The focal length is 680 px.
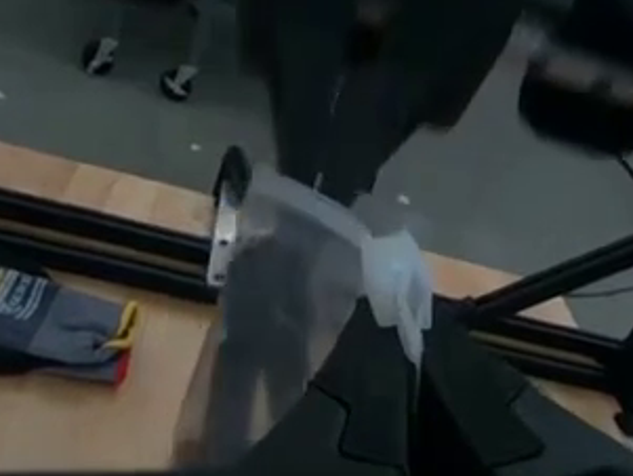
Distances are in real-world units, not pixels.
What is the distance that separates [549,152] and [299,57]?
3.771 meters

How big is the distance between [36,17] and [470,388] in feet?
10.770

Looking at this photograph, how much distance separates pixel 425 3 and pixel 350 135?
0.039 metres

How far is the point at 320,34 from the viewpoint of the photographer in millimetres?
166

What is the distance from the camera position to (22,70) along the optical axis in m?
2.525

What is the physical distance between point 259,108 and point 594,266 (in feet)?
7.956

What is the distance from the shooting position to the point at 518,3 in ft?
0.555

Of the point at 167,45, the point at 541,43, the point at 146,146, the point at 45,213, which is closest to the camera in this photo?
the point at 541,43

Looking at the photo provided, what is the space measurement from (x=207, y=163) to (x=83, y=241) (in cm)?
180.6

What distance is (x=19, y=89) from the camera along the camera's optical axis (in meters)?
2.410

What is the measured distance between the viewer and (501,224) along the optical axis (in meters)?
2.756

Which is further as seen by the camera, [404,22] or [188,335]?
[188,335]

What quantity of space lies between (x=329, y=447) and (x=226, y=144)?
8.371 ft

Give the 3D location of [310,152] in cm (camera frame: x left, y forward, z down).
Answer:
(0.1, 16.0, -2.0)

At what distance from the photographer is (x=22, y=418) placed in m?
0.468

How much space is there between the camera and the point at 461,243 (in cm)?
252.0

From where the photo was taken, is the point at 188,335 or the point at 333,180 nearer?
the point at 333,180

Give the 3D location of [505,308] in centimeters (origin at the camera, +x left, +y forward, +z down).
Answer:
(-17.9, 64.1, 6.6)

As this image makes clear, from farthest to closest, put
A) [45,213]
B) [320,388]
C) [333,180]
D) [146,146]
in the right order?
[146,146] > [45,213] > [333,180] > [320,388]

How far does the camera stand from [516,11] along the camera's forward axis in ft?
0.550

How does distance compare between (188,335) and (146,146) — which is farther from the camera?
(146,146)

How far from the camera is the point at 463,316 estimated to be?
650 millimetres

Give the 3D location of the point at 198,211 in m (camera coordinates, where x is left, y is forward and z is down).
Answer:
(0.125, 0.734, -0.029)
